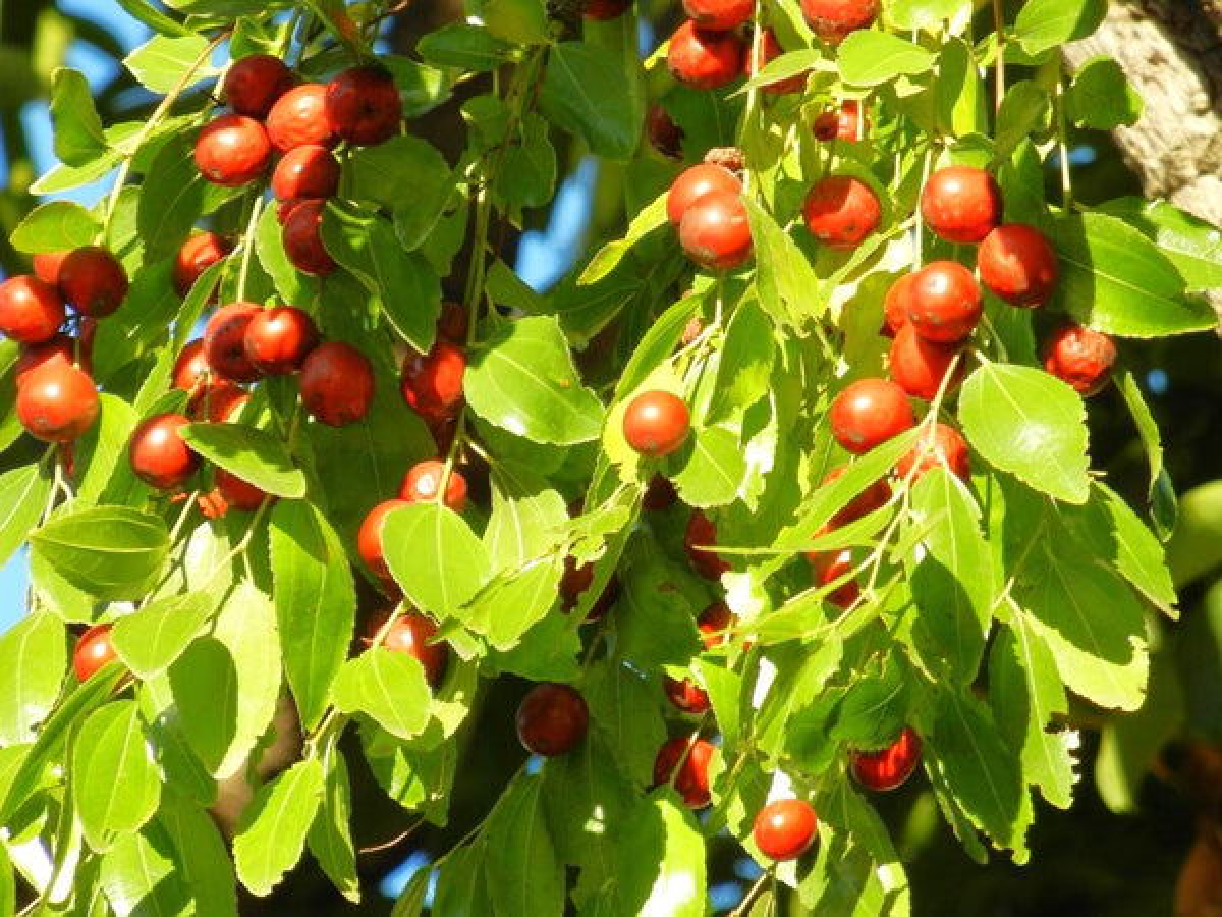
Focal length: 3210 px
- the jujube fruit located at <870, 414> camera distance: 0.709 m
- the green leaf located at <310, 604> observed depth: 0.754 m
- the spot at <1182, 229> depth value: 0.766 m
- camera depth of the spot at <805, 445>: 0.765 m
